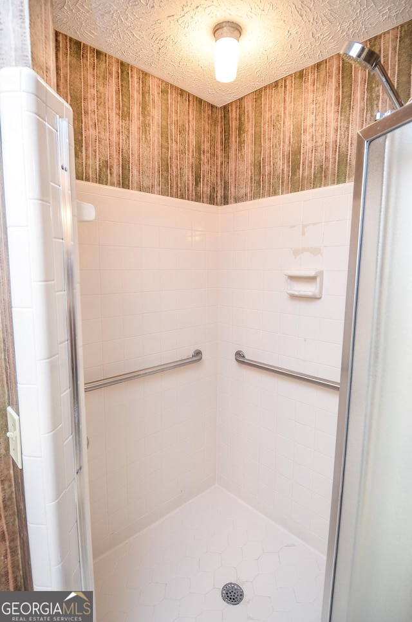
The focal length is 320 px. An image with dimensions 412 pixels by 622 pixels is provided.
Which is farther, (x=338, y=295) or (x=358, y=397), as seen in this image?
(x=338, y=295)

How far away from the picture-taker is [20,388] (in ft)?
2.16

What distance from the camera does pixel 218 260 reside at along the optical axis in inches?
77.0

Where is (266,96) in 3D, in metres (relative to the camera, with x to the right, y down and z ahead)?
(0.31, -1.10, 1.65)

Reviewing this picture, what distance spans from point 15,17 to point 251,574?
2.06 metres

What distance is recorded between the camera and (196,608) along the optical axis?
1.32m

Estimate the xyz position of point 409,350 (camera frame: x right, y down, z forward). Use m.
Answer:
(0.41, 0.08, 0.65)

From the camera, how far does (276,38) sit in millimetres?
1283

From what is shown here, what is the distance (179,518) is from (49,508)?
1.38 m

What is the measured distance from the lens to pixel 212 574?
1.47m

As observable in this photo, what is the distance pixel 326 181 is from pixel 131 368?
1.27m

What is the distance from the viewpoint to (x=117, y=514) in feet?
5.29

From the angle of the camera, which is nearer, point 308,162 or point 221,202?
point 308,162

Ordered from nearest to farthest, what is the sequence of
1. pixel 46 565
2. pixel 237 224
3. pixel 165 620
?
pixel 46 565 < pixel 165 620 < pixel 237 224

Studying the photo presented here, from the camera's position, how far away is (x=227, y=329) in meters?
1.96

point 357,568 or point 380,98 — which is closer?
point 357,568

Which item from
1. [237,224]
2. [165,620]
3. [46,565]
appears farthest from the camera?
[237,224]

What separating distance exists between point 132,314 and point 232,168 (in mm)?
1027

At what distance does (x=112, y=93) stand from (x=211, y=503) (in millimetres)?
2233

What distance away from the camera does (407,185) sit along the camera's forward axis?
0.64 m

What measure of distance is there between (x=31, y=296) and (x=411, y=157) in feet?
2.63

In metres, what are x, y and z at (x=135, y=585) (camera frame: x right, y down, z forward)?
(-0.31, 1.21, 1.42)

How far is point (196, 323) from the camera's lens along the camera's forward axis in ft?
6.17
